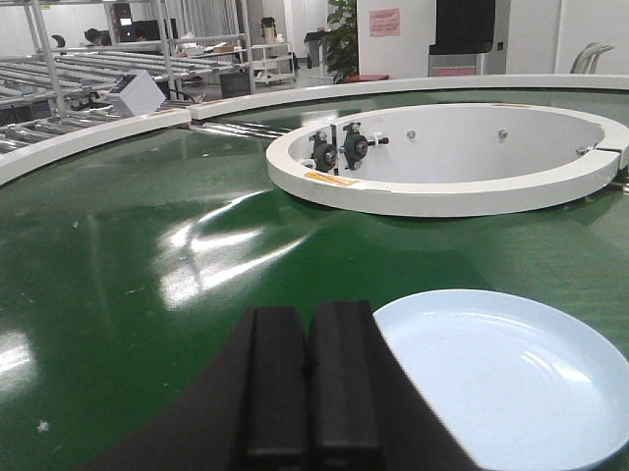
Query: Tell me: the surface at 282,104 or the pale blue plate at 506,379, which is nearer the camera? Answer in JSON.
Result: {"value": "pale blue plate at 506,379"}
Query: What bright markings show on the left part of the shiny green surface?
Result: Whitish streaks of reflected light show on the green surface.
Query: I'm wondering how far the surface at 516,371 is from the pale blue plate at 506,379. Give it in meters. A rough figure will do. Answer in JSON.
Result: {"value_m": 0.01}
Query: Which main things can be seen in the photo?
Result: Plate, dark gripper fingers, green surface, white curved rim, metal racks
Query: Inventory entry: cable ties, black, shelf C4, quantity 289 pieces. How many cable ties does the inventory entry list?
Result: The entry lists 289 pieces.
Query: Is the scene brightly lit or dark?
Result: Brightly lit
